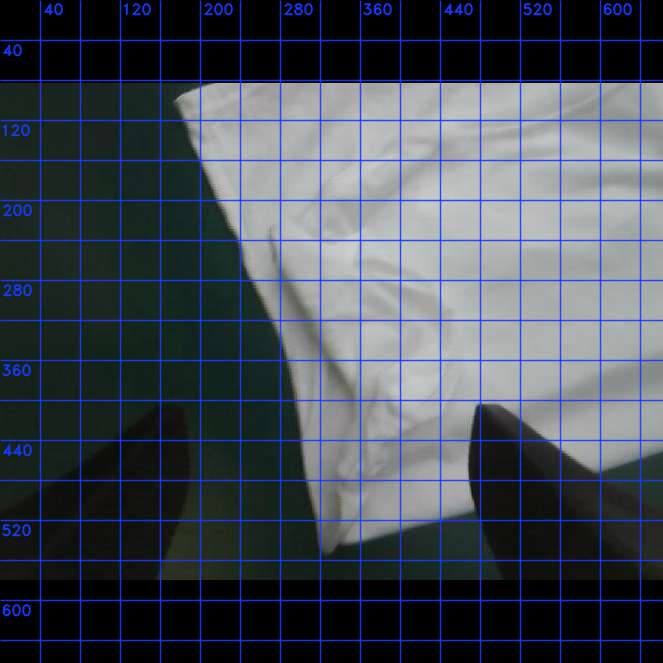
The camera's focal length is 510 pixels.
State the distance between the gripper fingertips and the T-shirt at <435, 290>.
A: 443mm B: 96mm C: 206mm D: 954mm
C
